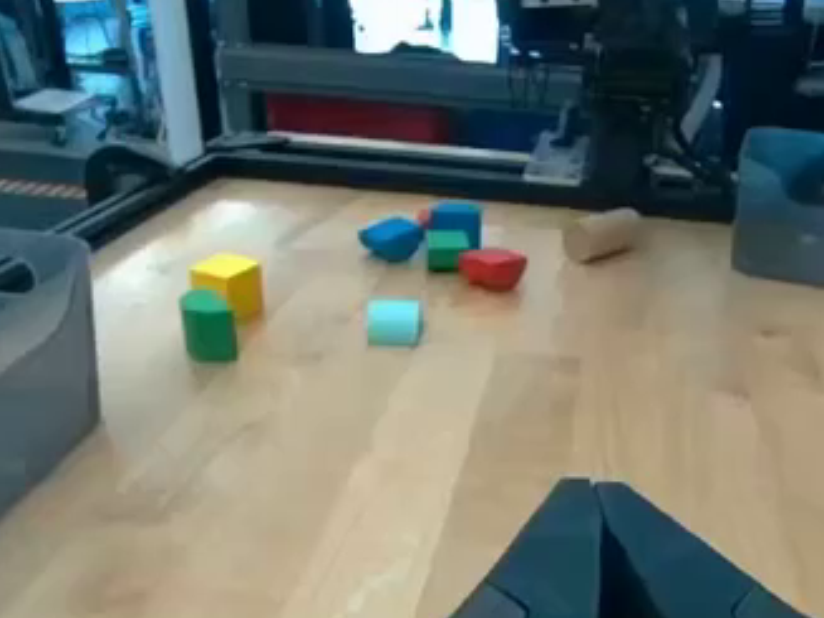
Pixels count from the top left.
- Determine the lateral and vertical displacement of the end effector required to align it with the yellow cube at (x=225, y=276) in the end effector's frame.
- Left by 6.7 in, then down by 1.5 in.
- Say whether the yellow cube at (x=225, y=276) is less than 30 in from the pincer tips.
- Yes.
